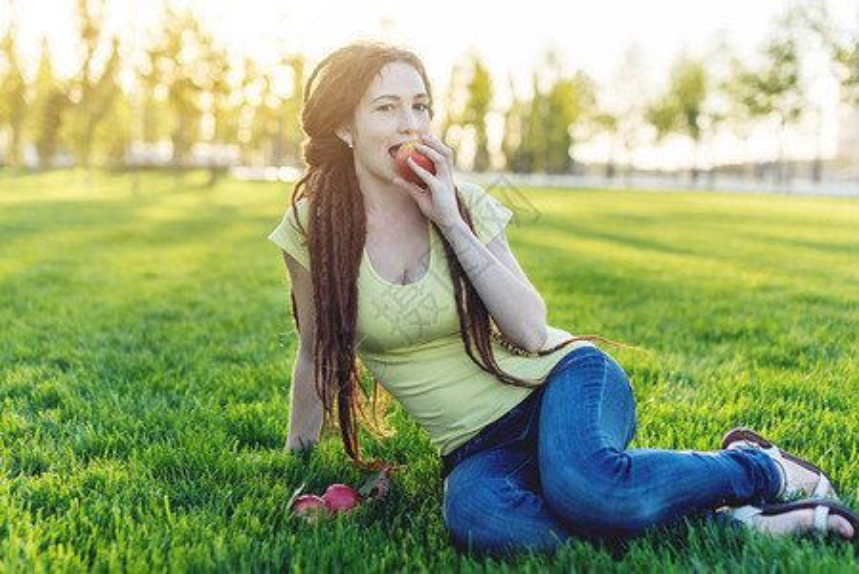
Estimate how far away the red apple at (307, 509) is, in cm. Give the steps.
Endpoints: (291, 508), (326, 508)
True size: about 12.2 cm
Apparent size = 326 - 291 = 35 px
Focal length: about 730 px
Distance = focal length * true size / apparent size = 730 * 12.2 / 35 = 254.5 cm
